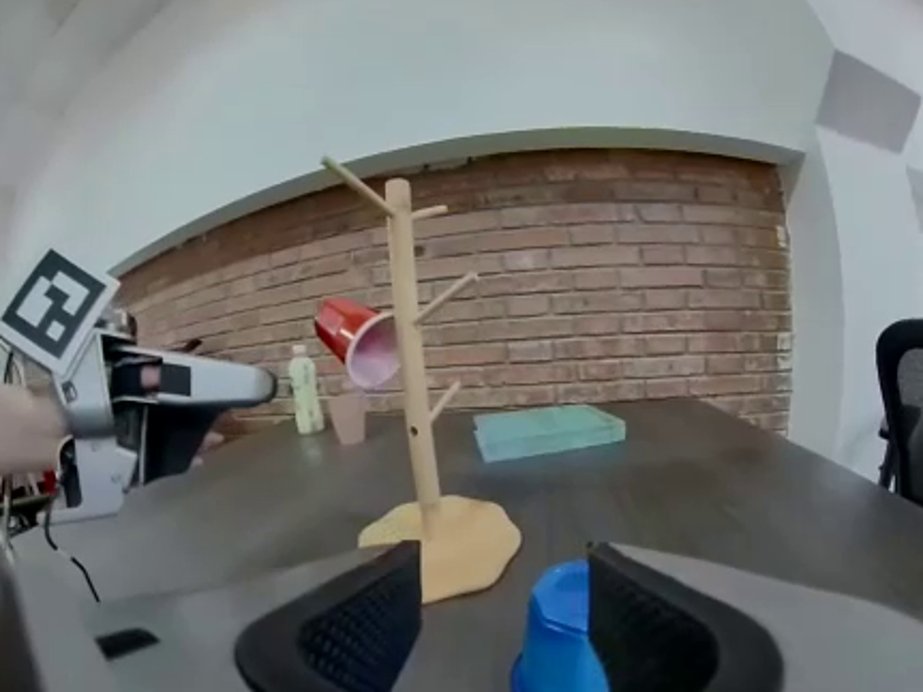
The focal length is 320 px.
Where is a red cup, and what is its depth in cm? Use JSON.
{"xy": [358, 333], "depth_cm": 25.2}
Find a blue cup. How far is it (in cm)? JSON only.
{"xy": [560, 675], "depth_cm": 11.9}
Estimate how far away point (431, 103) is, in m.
0.628
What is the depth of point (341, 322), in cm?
26.3
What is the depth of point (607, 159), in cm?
73.1
